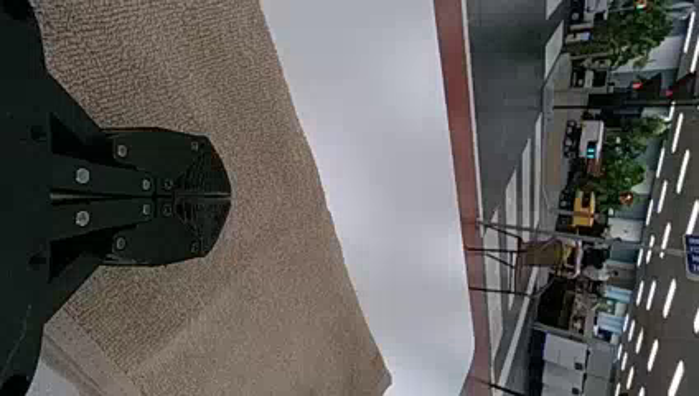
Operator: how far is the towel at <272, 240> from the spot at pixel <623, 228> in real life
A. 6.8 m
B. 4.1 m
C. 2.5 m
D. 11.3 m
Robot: D
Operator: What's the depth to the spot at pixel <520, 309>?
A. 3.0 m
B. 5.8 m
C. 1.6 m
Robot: B
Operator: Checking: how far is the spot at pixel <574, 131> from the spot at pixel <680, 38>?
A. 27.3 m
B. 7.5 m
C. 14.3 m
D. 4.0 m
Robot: D
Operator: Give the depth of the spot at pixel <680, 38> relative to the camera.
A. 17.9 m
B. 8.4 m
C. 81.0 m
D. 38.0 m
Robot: B
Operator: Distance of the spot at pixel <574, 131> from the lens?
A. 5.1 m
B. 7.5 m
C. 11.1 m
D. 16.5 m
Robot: B
